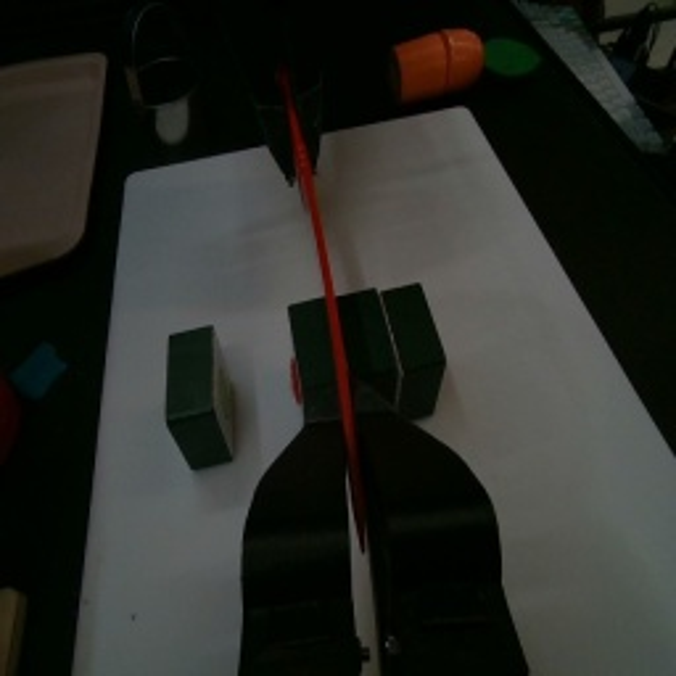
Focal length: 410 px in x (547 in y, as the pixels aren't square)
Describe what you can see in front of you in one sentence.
In a dimly lit scene, black gripper jaws and a long thin red object are seen above a white board holding dark green blocks, with an orange cup-like object and other items on the dark surface around it.
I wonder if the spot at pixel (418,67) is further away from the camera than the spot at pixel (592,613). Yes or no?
yes
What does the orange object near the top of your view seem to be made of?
Probably plastic
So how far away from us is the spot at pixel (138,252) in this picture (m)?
0.277 m
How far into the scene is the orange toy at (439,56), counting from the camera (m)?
0.341 m
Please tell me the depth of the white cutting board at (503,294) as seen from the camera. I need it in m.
0.249 m
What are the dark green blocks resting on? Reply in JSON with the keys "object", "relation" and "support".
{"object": "dark green blocks", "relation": "on", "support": "white board"}
